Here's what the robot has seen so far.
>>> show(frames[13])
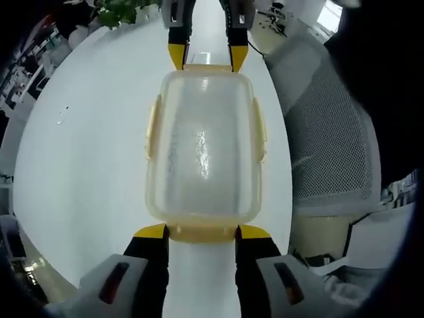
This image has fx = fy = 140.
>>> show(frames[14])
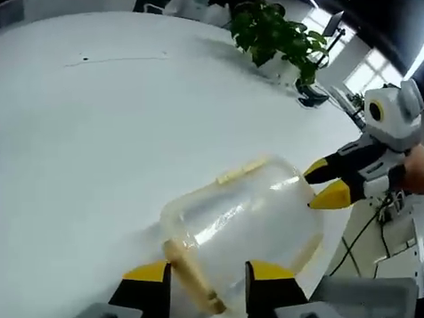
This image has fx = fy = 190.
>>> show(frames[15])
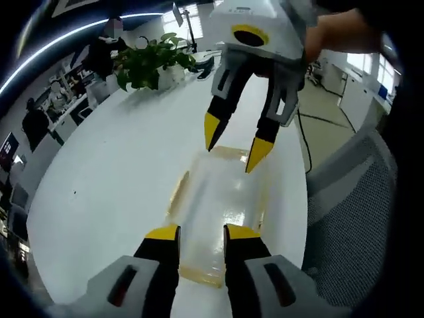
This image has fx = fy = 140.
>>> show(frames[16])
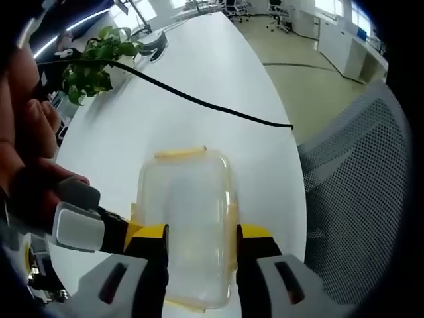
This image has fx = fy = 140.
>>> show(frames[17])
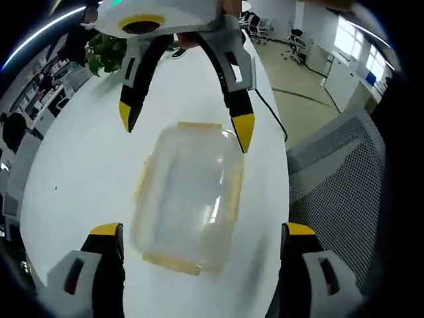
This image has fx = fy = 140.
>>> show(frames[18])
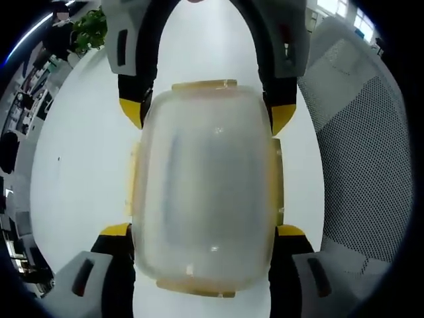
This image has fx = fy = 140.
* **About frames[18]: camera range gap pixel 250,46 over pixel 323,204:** 9.7 centimeters.
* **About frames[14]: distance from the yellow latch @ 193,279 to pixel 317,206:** 14.9 centimeters.
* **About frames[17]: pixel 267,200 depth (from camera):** 20.4 centimeters.
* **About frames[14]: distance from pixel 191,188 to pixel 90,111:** 18.7 centimeters.
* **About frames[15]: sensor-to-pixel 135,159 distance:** 32.4 centimeters.
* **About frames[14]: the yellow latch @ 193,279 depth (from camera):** 10.2 centimeters.
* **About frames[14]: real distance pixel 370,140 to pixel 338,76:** 539.8 centimeters.
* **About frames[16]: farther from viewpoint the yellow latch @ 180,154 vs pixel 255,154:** The yellow latch @ 180,154.
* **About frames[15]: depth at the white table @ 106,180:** 29.6 centimeters.
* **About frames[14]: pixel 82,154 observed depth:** 18.8 centimeters.
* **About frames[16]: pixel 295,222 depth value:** 15.4 centimeters.
